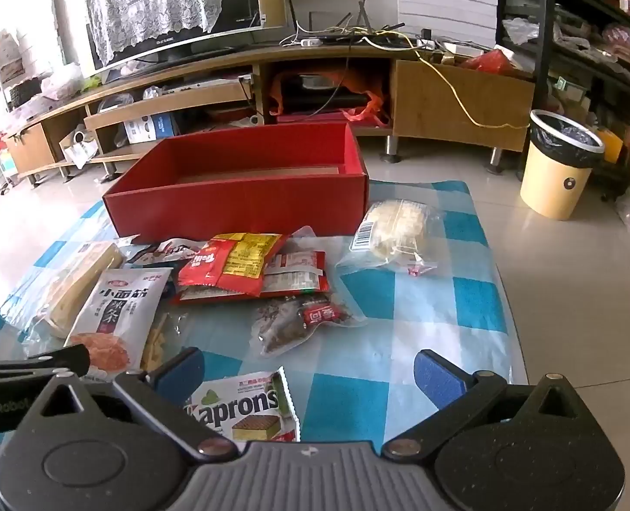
point (110, 337) distance from lens - 187 millimetres
the red-and-yellow packet at (237, 264) distance from viewpoint - 258 millimetres
farther item, the green-and-white wafer pack at (254, 409) vs the red label at (322, 313) - the red label
point (262, 427) observed depth - 176 millimetres
the counter at (471, 296) z distance from camera - 267 millimetres
the red cardboard box at (237, 193) camera range - 300 millimetres
farther of point (462, 468) and point (232, 150) - point (232, 150)
d(the counter at (471, 296), the red cardboard box at (237, 193)) - 238 millimetres
